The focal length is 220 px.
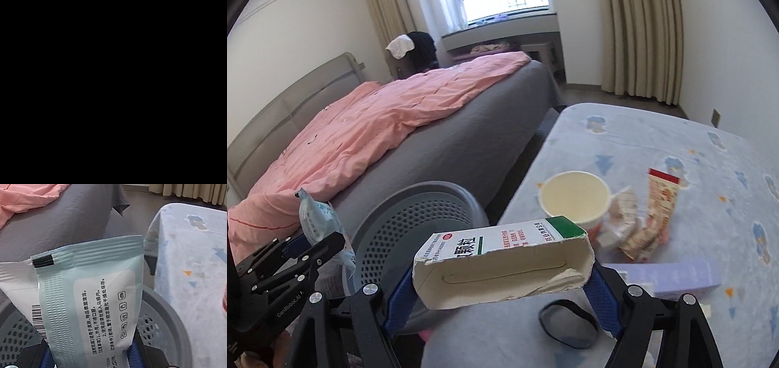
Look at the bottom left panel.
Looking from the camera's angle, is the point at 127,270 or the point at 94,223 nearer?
the point at 127,270

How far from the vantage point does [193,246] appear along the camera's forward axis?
0.450 m

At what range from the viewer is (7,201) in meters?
0.419

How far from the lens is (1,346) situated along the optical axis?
10.55 inches

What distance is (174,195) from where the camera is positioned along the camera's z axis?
1887 millimetres

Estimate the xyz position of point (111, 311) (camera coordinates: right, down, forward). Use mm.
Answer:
(-1, 16, 97)

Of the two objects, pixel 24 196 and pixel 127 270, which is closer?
pixel 127 270

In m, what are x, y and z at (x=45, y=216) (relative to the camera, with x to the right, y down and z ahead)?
(-0.159, -0.142, 0.486)

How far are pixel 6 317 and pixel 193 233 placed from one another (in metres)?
0.438

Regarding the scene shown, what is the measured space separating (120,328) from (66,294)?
30mm

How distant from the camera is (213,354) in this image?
0.253 m

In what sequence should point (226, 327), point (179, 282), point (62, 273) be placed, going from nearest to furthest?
point (62, 273)
point (226, 327)
point (179, 282)

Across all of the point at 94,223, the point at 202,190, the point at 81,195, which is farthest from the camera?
the point at 202,190

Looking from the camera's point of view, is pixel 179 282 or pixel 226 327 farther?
pixel 179 282

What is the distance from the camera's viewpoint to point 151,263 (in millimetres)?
794

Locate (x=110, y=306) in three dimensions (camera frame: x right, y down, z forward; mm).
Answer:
(-1, 14, 97)

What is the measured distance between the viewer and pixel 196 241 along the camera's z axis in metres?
0.464

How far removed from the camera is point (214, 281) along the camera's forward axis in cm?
36.5

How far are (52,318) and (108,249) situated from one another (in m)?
0.040

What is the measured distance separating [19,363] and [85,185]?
2.352 feet

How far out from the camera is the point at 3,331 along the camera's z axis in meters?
0.276

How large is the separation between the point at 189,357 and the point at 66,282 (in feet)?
0.641

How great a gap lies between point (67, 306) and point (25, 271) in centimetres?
2.6
